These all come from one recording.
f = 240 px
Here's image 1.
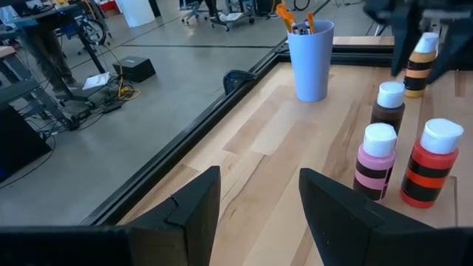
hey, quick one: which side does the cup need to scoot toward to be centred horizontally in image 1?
left

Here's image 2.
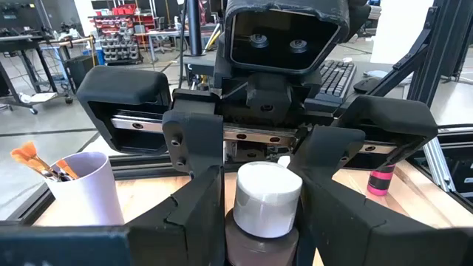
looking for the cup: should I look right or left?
left

